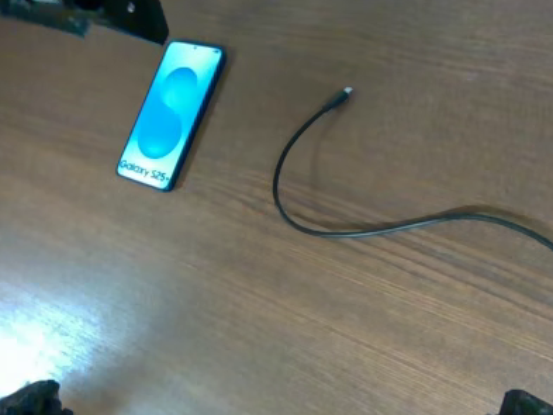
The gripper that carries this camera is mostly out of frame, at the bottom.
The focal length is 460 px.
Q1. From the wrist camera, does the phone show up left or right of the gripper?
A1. Left.

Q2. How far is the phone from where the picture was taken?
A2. ~47 centimetres.

